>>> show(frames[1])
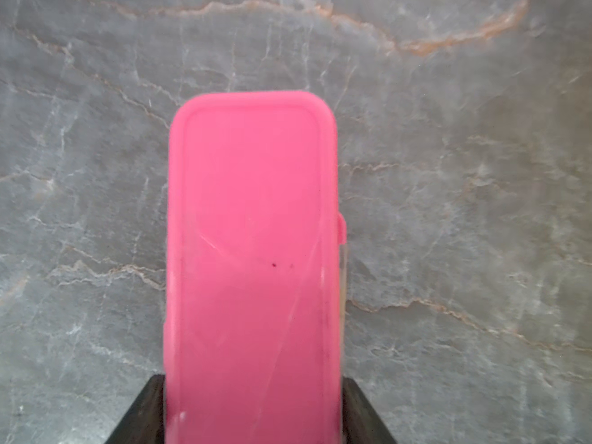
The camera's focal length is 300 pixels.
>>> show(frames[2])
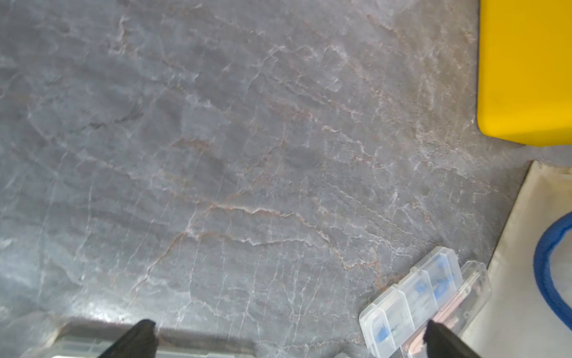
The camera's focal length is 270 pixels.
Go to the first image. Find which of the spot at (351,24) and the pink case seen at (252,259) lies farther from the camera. the spot at (351,24)
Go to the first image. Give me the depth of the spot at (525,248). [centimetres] about 15 cm
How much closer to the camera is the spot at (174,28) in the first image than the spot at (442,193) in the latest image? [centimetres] 16 cm
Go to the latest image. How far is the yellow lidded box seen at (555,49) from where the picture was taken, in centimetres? about 24 cm
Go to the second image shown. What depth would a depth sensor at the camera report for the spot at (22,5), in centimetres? about 14 cm
